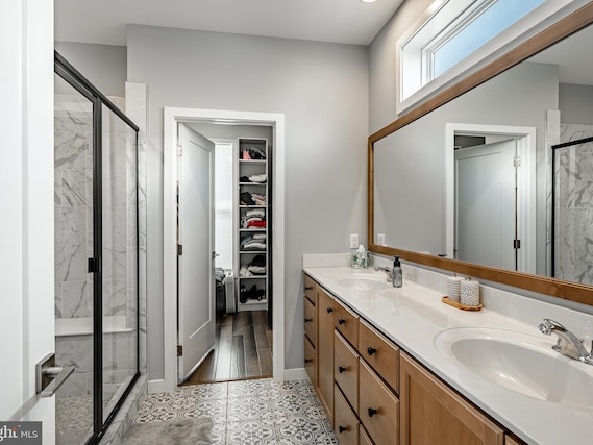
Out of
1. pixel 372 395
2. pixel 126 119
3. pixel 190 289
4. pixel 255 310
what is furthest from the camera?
pixel 255 310

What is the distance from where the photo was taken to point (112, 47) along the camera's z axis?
275 cm

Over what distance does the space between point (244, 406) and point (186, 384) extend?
23.2 inches

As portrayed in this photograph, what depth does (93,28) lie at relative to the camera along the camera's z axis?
8.22 feet

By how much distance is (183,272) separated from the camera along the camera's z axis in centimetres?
265

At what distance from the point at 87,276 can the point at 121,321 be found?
60 centimetres

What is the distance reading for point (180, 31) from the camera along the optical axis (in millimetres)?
2503

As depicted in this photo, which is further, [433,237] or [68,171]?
[433,237]

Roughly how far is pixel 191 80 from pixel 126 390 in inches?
86.9

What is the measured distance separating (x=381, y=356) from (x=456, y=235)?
832mm

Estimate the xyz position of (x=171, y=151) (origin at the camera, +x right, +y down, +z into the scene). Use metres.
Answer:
(-0.92, -0.52, 2.48)

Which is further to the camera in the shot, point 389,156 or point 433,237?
point 389,156

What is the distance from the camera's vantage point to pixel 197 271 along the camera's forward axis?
2.88 meters

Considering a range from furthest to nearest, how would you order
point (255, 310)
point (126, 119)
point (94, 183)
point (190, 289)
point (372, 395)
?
point (255, 310)
point (190, 289)
point (126, 119)
point (94, 183)
point (372, 395)

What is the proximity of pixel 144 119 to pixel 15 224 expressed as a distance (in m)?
2.08

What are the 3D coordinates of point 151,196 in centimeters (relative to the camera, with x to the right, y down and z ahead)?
(-106, -19, 248)

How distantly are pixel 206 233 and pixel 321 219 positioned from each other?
1117mm

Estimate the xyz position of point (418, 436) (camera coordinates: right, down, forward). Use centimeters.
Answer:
(38, 66, 102)

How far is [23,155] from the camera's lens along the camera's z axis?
0.61 m

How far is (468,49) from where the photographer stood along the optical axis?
5.75 ft

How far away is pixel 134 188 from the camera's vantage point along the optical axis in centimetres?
238

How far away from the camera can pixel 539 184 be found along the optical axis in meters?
1.25

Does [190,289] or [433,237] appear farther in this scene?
[190,289]
